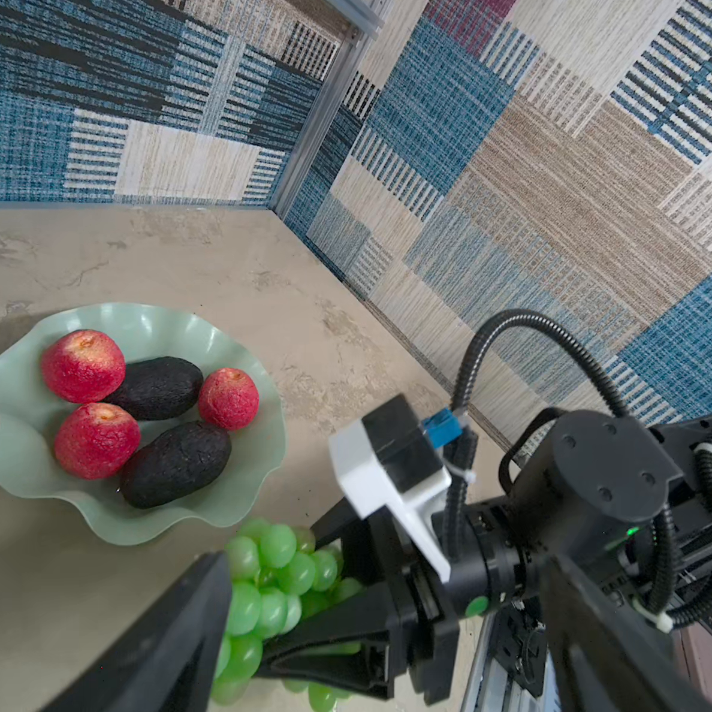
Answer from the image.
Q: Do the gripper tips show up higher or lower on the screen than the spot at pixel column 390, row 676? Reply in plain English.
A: The gripper tips are higher in the image.
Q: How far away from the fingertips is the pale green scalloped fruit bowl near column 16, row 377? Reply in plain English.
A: The straight-line distance between the gripper tips and the pale green scalloped fruit bowl near column 16, row 377 is 0.34 meters.
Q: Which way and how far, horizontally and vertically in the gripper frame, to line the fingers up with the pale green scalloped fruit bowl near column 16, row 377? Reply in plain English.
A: The alignment correction needed for the pale green scalloped fruit bowl near column 16, row 377 in the end effector's frame is 0.27 meters left and 0.07 meters down.
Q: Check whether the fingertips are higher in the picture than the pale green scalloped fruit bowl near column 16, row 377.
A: No.
